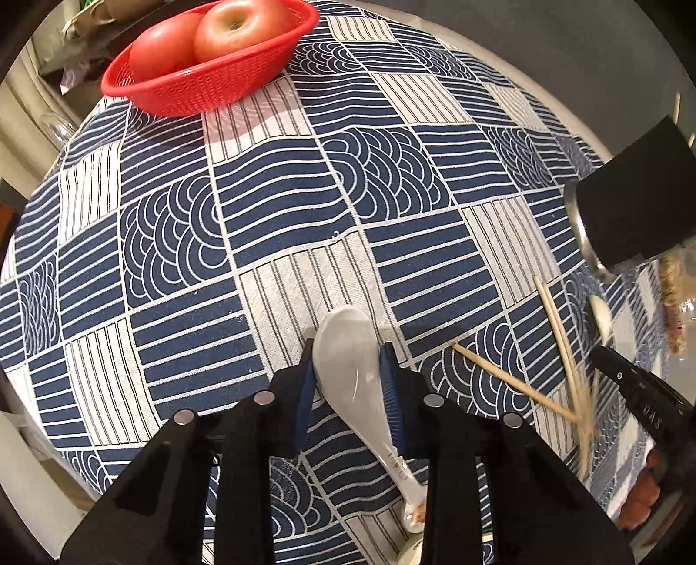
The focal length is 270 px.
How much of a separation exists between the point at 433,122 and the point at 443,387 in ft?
0.63

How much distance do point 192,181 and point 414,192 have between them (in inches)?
5.53

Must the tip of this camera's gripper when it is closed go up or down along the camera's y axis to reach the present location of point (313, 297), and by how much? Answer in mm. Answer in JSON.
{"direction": "up", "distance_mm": 27}

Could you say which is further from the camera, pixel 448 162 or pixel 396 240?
pixel 448 162

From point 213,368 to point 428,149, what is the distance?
0.20 m

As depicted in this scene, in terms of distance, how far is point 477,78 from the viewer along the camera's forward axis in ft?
0.71

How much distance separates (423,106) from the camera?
18.3 centimetres

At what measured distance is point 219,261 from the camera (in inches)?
5.14

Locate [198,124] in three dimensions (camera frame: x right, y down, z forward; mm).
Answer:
(-108, -116, 149)

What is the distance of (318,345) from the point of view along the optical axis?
125 mm

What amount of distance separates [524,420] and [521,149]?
9.61 inches

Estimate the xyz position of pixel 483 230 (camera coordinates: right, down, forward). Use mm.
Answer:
(91, -35, 160)

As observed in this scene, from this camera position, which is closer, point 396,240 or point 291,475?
point 291,475

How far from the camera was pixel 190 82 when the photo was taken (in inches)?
4.11

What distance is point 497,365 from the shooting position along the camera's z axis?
0.14 metres

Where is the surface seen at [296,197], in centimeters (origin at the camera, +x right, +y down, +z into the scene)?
(-2.8, -4.9, 14.5)

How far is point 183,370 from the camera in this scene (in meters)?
0.12

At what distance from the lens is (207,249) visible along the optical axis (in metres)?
0.13

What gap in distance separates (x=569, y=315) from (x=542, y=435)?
0.316 ft

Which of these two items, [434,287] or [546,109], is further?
[546,109]

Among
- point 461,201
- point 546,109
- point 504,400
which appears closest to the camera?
point 504,400

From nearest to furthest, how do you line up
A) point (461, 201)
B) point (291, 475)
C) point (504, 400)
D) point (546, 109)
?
point (291, 475), point (504, 400), point (461, 201), point (546, 109)

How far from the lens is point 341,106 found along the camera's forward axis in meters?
0.17

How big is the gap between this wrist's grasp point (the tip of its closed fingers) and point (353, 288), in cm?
3.3

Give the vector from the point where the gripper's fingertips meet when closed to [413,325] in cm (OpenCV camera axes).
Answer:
(3.6, -1.2, 0.7)

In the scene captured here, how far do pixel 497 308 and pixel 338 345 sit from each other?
10.2 centimetres

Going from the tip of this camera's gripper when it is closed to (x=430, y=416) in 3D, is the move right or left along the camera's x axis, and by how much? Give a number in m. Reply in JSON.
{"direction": "right", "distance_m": 0.025}
